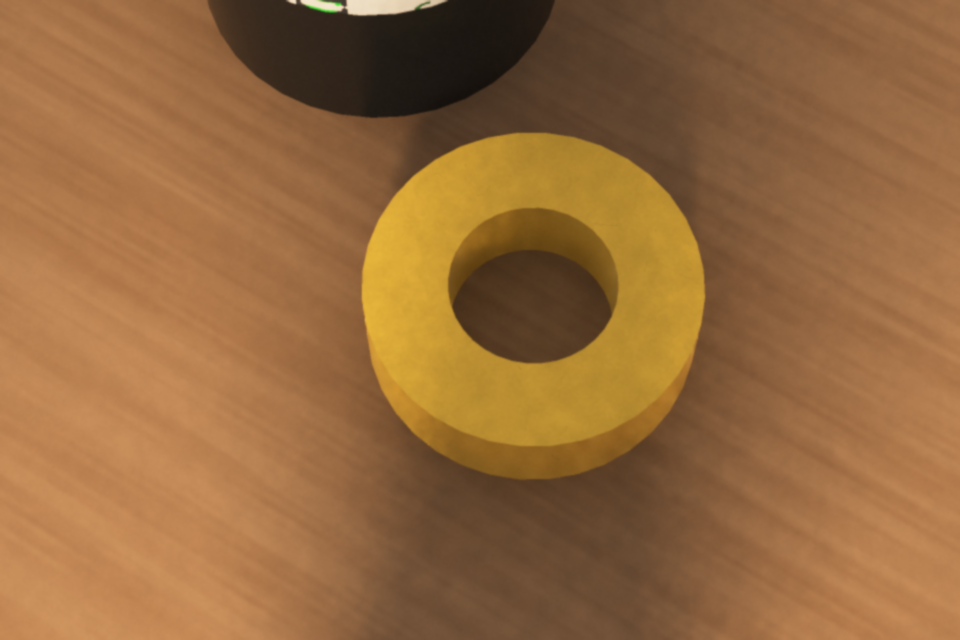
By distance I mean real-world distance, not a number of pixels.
How far is point (342, 101) to point (569, 308)? Straight line: 6.3 centimetres.
Could you tell me how far apart point (425, 521) and point (431, 242) really are? Around 5.3 centimetres.
Range to point (342, 101)? I'd estimate 40.8 centimetres.
From the camera, how far is point (425, 521)? It's about 37.9 centimetres away.
Looking at this photo, what's the depth of point (431, 242)? That's 38.1 centimetres.
What depth would a depth sensor at the camera report for point (651, 585)? About 37.4 centimetres from the camera.
